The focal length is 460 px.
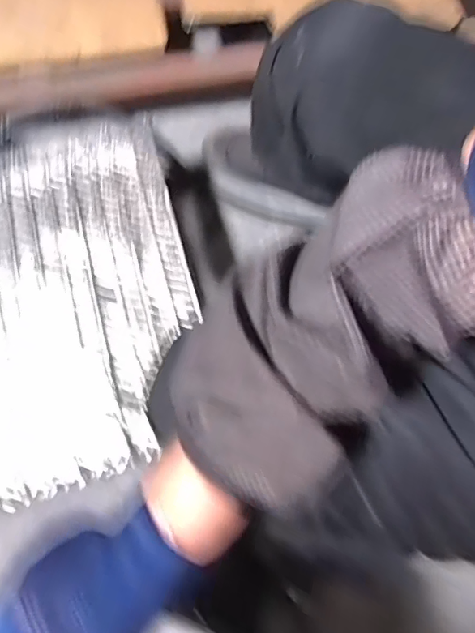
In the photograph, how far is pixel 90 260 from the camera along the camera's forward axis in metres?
0.550

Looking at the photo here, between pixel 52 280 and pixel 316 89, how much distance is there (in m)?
0.383

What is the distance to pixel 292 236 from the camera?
0.776 metres

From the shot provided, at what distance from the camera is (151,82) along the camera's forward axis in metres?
0.651

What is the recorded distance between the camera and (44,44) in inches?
24.64

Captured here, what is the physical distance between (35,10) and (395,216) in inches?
29.86

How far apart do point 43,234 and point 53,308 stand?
3.69 inches

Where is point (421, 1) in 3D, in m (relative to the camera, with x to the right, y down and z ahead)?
(0.304, -0.526, 0.692)

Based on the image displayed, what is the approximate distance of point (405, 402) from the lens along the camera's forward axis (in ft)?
1.153

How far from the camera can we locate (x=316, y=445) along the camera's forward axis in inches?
10.48

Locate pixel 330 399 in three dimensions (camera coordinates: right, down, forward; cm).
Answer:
(4.7, 3.7, 27.5)

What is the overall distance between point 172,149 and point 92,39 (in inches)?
8.97

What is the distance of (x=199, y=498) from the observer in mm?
289

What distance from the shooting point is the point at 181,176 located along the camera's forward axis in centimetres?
76.0

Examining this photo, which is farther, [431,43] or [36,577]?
[431,43]

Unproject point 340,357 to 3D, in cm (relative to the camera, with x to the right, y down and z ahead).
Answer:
(5.0, 1.4, 25.3)

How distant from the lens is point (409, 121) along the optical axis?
32.9 cm

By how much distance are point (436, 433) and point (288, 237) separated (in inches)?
18.90

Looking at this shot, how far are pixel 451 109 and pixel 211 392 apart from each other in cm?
26.1
